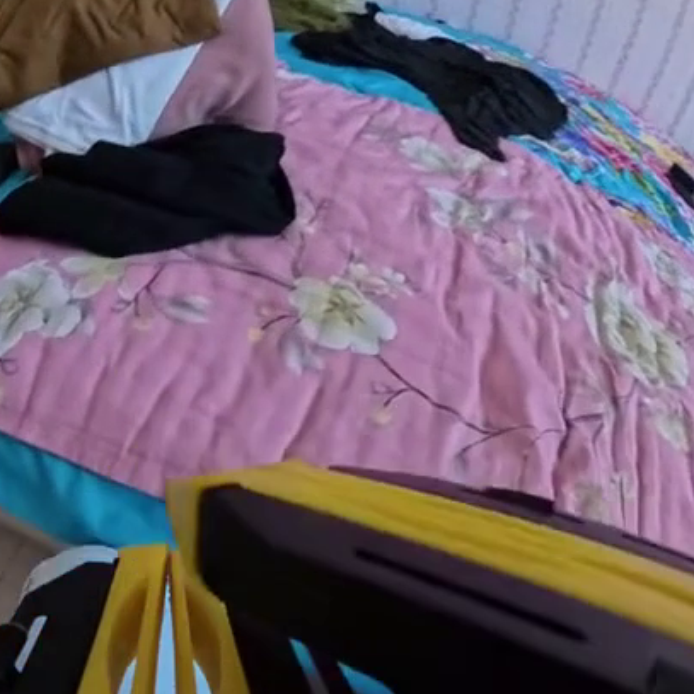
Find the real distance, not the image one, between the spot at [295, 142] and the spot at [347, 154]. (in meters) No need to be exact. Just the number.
0.07
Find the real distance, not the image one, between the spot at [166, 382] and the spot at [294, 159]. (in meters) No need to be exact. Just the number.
0.42
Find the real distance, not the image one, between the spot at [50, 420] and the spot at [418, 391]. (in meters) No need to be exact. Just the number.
0.34
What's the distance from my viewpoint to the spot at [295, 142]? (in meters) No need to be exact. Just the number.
0.73
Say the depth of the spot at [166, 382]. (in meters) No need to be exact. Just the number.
0.41
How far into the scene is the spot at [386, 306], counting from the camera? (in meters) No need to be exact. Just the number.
0.53
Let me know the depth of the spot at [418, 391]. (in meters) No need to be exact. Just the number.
0.47
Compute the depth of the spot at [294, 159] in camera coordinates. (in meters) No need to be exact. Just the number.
0.69
